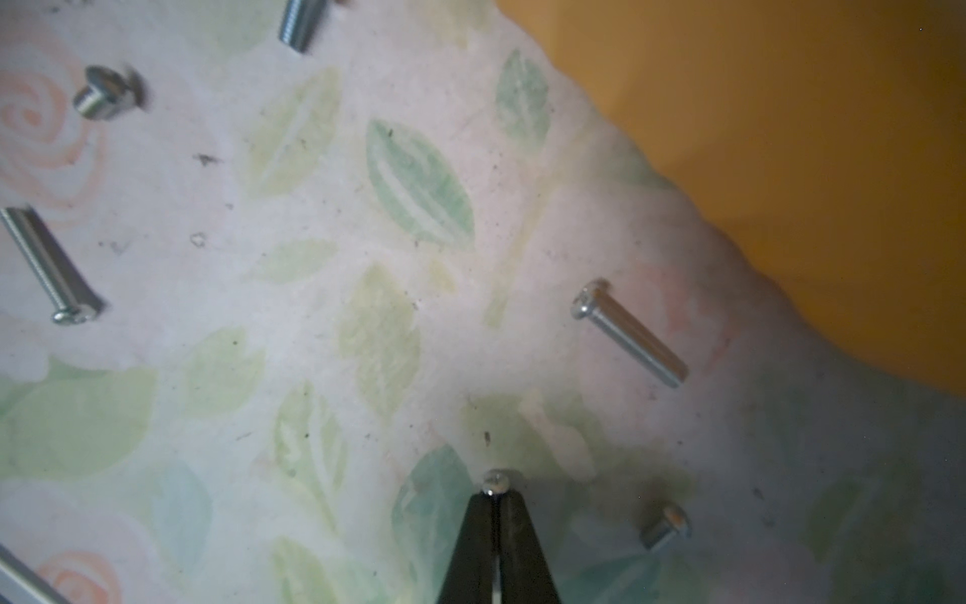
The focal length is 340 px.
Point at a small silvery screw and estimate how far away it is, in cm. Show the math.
Position in the image: (108, 95)
Edges: (97, 120), (116, 72)
Size in pixels = √((116 - 97)² + (120 - 72)²) = 52 px
Actual size ≈ 1.3 cm
Depth = focal length × actual size / size in pixels = 340 × 1.3 / 52 = 8.5 cm
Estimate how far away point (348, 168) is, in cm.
9.0
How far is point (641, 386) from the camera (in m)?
0.09
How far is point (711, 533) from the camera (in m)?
0.10
